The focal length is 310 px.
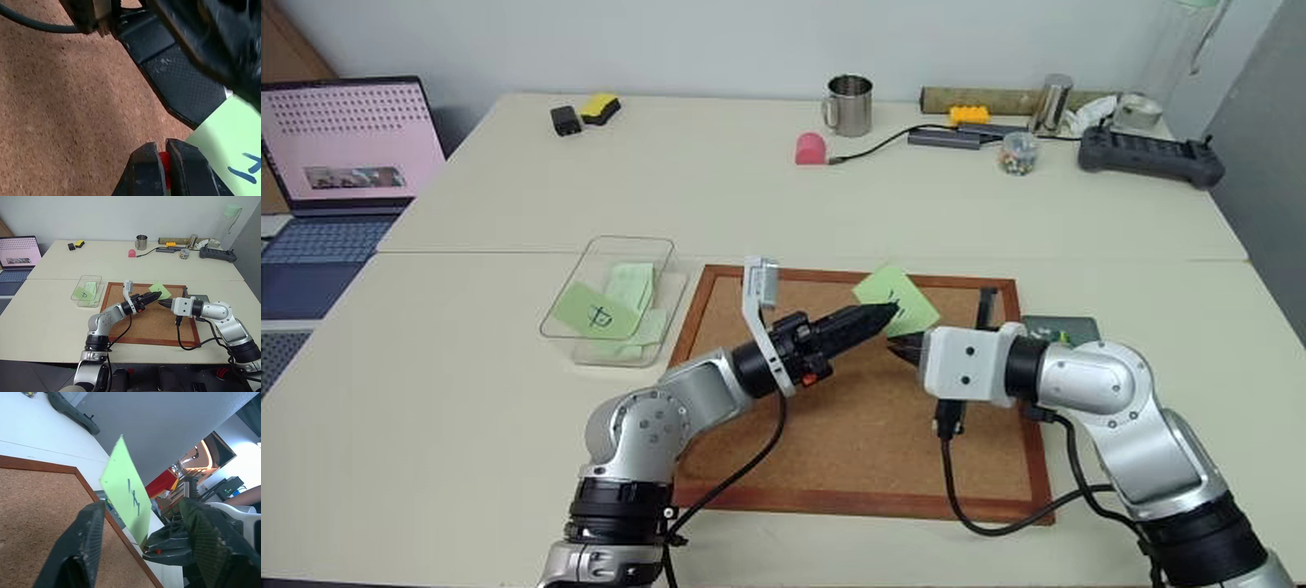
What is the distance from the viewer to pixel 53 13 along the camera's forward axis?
22.5 centimetres

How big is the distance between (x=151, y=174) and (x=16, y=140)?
107mm

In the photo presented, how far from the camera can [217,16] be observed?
7.2 cm

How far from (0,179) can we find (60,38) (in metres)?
0.108

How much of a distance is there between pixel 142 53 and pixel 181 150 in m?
0.063

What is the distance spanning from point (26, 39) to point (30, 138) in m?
0.068

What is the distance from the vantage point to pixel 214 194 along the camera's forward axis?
0.069m

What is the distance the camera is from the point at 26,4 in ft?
0.701

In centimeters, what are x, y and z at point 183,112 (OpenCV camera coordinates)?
(2.3, 0.6, 13.3)

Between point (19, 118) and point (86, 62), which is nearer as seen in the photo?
point (19, 118)

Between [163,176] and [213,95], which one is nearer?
[163,176]

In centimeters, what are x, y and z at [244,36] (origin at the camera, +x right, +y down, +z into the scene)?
(2.7, -1.4, 7.3)

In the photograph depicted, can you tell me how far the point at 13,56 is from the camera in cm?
18.6

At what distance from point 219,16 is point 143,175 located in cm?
4.1

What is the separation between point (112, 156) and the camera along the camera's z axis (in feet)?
0.640

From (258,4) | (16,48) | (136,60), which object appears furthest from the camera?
(16,48)

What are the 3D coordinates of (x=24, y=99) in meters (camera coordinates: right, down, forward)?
(-0.060, 0.001, 0.176)

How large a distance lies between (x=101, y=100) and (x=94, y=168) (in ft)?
0.166

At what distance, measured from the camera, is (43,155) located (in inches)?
6.52

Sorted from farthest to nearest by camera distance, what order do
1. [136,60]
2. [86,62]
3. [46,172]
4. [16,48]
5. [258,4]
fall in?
[86,62] → [16,48] → [46,172] → [136,60] → [258,4]

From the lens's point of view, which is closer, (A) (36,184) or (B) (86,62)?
(A) (36,184)

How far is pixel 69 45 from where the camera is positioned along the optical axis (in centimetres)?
22.0

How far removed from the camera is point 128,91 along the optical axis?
236mm
